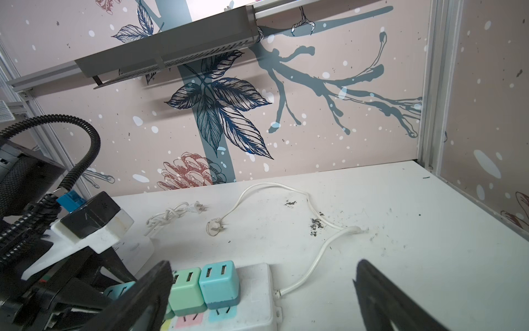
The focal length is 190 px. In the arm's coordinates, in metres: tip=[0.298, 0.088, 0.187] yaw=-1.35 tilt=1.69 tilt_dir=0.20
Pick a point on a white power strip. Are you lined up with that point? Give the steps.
White power strip: at (256, 314)
Spot straight below the gripper: below the picture
Offset right in the picture: about -0.034 m
Offset up in the picture: about 0.075 m
Picture right, in the arm's axes = (cos(yaw), sin(yaw)) = (cos(-1.35), sin(-1.35)) = (0.219, -0.976)
Picture up, in the arm's axes = (-sin(yaw), cos(yaw)) = (0.976, 0.219)
Move = offset right * picture right + offset up * picture up = -0.034 * (0.219, -0.976) + 0.075 * (0.976, 0.219) = (0.066, 0.050) m
Goal = tip + move = (0.298, 0.088) + (0.066, 0.050) = (0.364, 0.138) m
Length of the move = sqrt(0.066^2 + 0.050^2) = 0.083 m
Lined up (within 0.02 m)? 0.083 >= 0.02, so no
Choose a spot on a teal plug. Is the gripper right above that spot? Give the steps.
Teal plug: at (219, 278)
Spot straight below the gripper: below the picture
Offset right in the picture: about -0.069 m
Offset up in the picture: about 0.088 m
Picture right, in the arm's axes = (cos(yaw), sin(yaw)) = (cos(-1.35), sin(-1.35)) = (0.219, -0.976)
Picture up, in the arm's axes = (-sin(yaw), cos(yaw)) = (0.976, 0.219)
Move = offset right * picture right + offset up * picture up = -0.069 * (0.219, -0.976) + 0.088 * (0.976, 0.219) = (0.071, 0.087) m
Goal = tip + move = (0.298, 0.088) + (0.071, 0.087) = (0.369, 0.175) m
Length of the move = sqrt(0.071^2 + 0.087^2) = 0.112 m
Lined up (within 0.02 m)? 0.112 >= 0.02, so no
